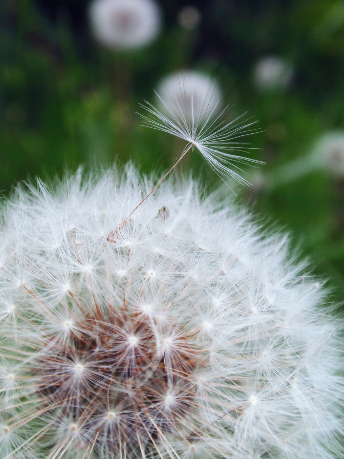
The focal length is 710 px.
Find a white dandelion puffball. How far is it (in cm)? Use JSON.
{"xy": [190, 95], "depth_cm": 52.5}
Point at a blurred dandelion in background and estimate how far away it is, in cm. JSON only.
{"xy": [272, 73], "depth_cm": 58.3}
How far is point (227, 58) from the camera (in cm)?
67.2
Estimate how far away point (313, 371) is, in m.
0.331
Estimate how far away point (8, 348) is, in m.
0.325
